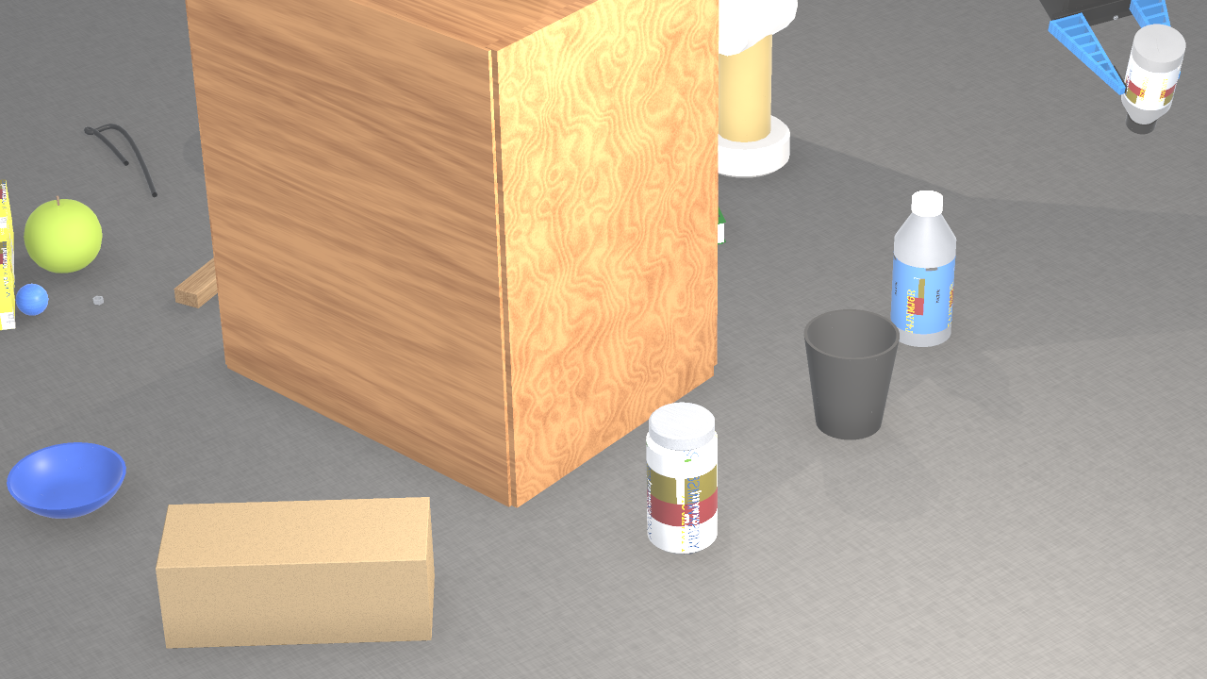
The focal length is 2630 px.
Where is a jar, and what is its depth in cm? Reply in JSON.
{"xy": [682, 478], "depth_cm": 226.4}
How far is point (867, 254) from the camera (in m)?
2.756
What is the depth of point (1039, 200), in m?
2.848
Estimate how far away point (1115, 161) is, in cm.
292.0
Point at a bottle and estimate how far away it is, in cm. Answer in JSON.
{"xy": [923, 273], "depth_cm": 255.5}
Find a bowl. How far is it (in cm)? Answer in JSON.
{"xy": [67, 479], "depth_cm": 242.2}
